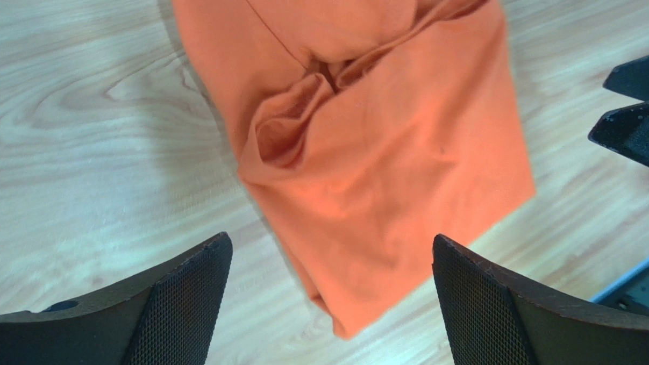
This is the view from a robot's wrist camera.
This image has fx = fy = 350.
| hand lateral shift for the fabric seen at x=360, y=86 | Right 1.8 centimetres |
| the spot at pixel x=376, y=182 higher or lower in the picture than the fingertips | Higher |
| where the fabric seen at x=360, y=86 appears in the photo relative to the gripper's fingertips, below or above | Above |
